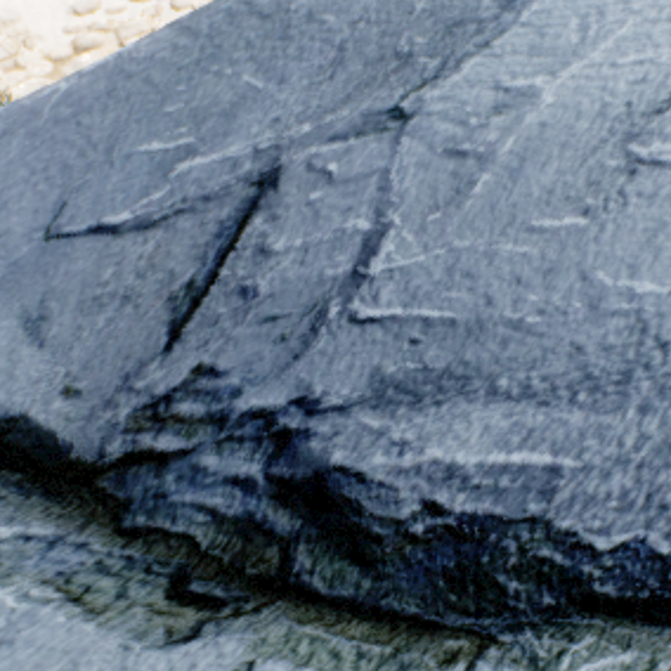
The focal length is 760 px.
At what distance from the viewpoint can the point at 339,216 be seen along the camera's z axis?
2405 millimetres

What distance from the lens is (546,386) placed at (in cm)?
204

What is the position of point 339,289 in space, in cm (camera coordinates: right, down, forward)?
(3, -14, 233)

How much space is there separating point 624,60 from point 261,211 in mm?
1258

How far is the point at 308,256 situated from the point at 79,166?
1.04 meters

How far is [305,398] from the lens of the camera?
7.50ft

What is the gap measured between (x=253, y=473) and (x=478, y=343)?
770 mm

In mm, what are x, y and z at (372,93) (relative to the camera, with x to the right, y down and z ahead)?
(141, -814, 2592)

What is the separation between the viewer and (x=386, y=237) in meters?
2.32

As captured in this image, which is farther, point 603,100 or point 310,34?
point 310,34

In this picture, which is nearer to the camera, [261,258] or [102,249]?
[261,258]

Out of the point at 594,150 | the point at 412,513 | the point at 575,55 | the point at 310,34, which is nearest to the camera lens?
the point at 412,513

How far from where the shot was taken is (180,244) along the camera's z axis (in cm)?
267

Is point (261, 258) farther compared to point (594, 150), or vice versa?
point (261, 258)

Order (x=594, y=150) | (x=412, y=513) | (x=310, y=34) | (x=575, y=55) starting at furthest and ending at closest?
(x=310, y=34), (x=575, y=55), (x=594, y=150), (x=412, y=513)

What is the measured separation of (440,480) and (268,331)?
0.74m

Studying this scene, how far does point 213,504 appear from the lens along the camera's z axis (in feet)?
7.59

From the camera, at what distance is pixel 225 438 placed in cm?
236

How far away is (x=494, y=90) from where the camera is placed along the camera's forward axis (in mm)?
2369

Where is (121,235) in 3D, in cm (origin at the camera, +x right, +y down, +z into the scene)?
(-71, -34, 277)

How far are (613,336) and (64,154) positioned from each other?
2079 millimetres

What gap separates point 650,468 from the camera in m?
1.89

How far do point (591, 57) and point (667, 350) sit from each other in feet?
3.22
